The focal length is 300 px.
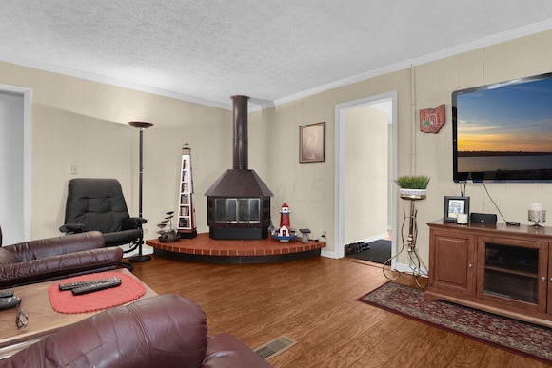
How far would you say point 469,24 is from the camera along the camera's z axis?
2.66 meters

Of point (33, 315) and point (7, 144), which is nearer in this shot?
point (33, 315)

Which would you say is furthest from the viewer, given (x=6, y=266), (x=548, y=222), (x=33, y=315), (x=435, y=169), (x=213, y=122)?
(x=213, y=122)

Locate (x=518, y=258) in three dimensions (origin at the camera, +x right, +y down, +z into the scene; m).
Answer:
(1.80, 0.55, 2.26)

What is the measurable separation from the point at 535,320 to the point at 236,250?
2796mm

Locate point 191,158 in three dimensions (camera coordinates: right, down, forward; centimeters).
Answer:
(-135, -41, 468)

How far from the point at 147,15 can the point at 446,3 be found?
7.83 ft

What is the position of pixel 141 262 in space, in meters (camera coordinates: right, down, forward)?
(-1.73, 1.01, 3.72)

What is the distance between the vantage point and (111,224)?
11.1ft

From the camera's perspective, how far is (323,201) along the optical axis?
4.31 meters

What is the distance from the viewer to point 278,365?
166 centimetres

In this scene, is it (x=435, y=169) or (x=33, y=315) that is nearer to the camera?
(x=33, y=315)

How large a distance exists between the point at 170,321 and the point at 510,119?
3.19 m

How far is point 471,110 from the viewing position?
292cm

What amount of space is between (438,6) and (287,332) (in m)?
2.73

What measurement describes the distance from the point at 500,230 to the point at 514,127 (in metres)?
1.02

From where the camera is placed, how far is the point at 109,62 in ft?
11.0

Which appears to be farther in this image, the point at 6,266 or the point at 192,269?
the point at 192,269

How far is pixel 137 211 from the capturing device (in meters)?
4.15

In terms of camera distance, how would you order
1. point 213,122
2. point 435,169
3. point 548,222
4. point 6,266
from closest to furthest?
point 6,266 < point 548,222 < point 435,169 < point 213,122

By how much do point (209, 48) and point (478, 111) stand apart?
269cm

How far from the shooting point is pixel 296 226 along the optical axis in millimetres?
4645

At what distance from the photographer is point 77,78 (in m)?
3.62
